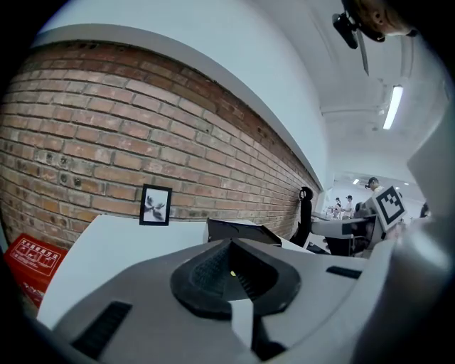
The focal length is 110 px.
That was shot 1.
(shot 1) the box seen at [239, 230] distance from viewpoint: 36.4 cm
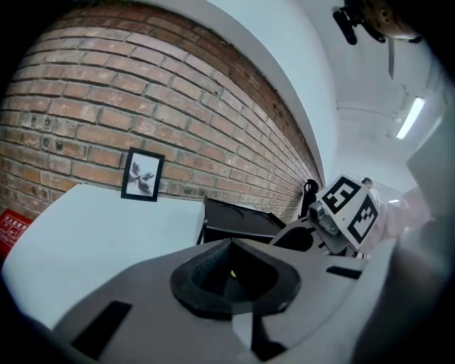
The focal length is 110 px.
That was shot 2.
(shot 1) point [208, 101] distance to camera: 44.2 cm
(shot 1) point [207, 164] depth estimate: 49.4 cm
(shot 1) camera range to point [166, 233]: 33.7 cm
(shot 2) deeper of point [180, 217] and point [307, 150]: Point [307, 150]
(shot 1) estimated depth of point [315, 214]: 197.1 cm
